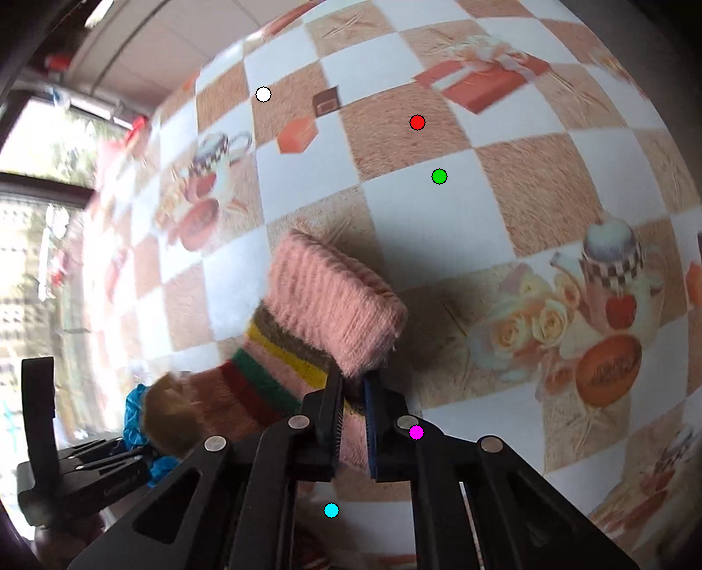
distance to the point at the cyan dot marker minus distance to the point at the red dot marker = 0.9 in.
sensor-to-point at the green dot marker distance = 5.4 in.
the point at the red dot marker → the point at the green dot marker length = 1.6 in.
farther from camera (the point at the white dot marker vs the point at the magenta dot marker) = The point at the white dot marker.
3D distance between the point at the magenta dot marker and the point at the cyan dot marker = 6.2 in.
